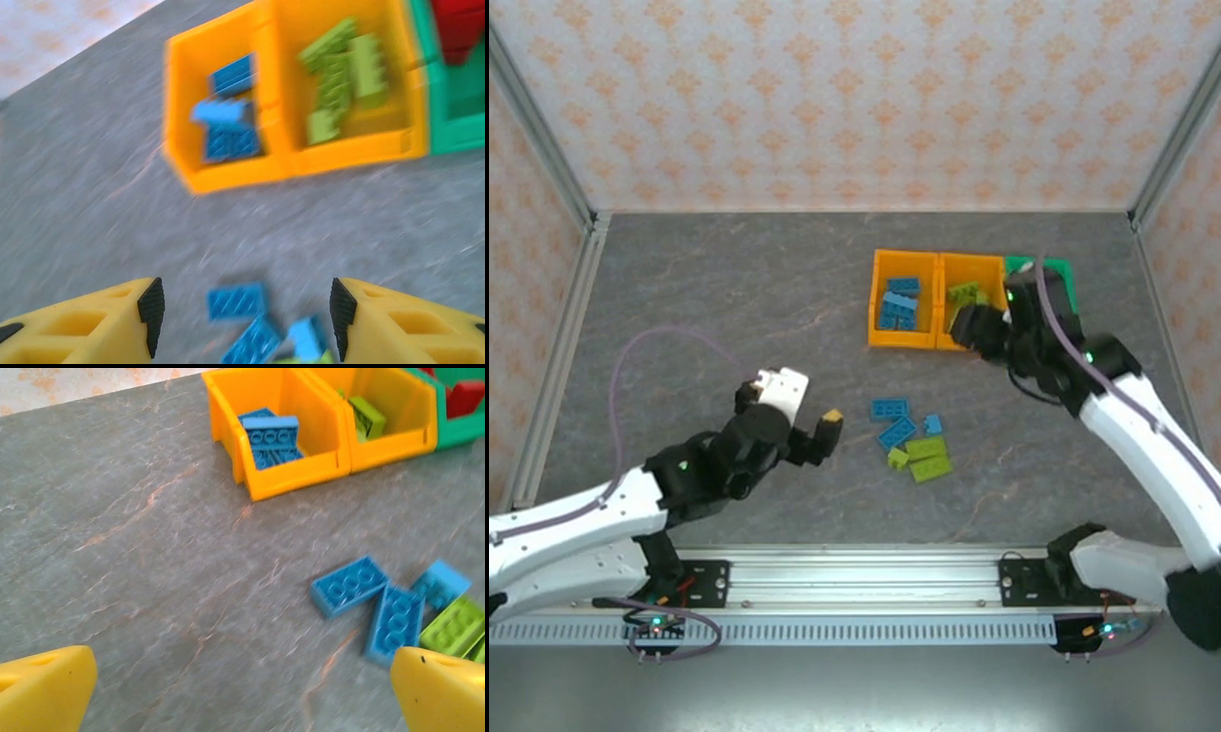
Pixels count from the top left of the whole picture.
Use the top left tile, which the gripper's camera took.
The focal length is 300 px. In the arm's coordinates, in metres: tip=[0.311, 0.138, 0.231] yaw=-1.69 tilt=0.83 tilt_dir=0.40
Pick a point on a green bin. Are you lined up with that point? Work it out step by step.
Green bin: pixel (455, 133)
Spot straight below the gripper: (355, 264)
Error right in the image ≈ 0.089 m
Error up in the image ≈ 0.101 m
Image right, in the arm's axes = (cos(yaw), sin(yaw)) = (cos(-1.69), sin(-1.69)) = (-0.119, -0.993)
Image up, in the arm's axes = (-sin(yaw), cos(yaw)) = (0.993, -0.119)
Move = error right × image right + error up × image up = 0.089 × (-0.119, -0.993) + 0.101 × (0.993, -0.119) = (0.090, -0.100) m
Goal = tip + move = (0.311, 0.138) + (0.090, -0.100) = (0.401, 0.038) m
Length of the move = √(0.090² + (-0.100)²) = 0.135 m
Lined up (within 0.02 m)? 0.135 ≥ 0.02, so no
